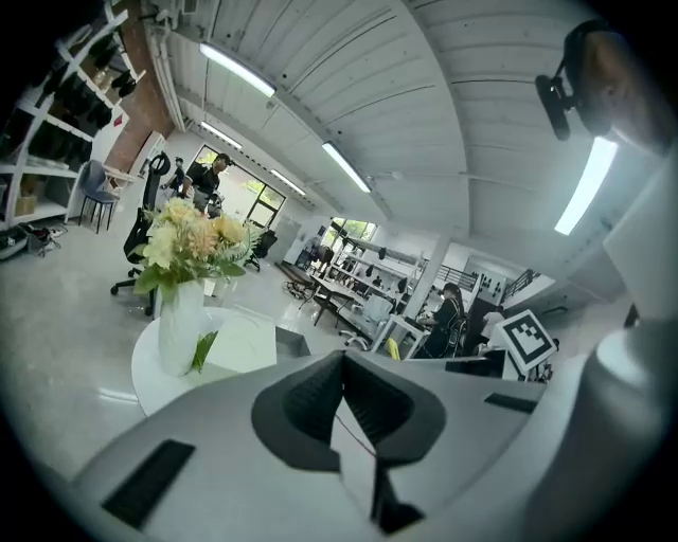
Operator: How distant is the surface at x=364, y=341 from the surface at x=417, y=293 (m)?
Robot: 1.38
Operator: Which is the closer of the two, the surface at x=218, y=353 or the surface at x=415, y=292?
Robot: surface at x=218, y=353
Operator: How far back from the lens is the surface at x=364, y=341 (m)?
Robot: 2.52
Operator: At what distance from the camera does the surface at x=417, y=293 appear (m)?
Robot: 2.91
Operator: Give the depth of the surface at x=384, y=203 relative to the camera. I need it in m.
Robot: 3.49
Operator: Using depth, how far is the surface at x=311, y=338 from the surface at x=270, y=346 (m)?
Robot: 1.88
